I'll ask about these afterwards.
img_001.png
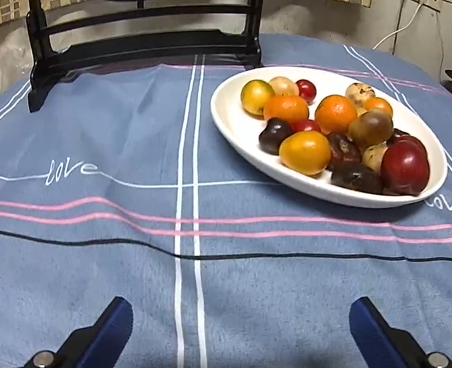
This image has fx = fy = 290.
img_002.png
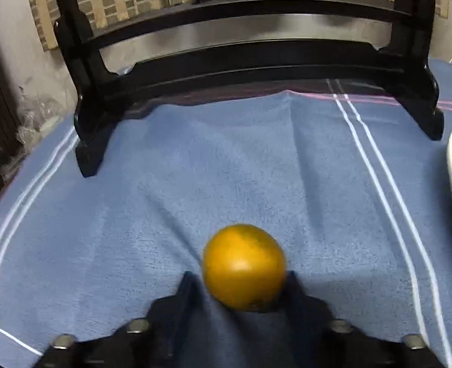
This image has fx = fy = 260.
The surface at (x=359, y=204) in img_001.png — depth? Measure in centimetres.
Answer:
Close to 20.4cm.
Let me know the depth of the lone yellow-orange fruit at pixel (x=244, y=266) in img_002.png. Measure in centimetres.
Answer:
About 9.6cm from the camera.
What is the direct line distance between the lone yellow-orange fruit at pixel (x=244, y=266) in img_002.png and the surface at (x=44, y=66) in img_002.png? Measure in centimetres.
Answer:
Straight line: 124.4cm.
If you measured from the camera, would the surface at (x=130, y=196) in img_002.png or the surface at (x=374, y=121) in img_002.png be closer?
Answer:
I'd say the surface at (x=130, y=196) in img_002.png.
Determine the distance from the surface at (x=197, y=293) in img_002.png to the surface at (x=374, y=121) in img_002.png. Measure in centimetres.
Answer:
Roughly 21.4cm in a straight line.
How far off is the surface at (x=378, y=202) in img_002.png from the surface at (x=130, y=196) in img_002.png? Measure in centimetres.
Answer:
My estimate is 16.9cm.
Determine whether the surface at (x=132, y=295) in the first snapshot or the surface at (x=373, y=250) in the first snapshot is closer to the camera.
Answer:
The surface at (x=132, y=295) in the first snapshot is nearer.
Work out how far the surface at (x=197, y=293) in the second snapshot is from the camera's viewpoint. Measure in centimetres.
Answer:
The depth is 11.7cm.
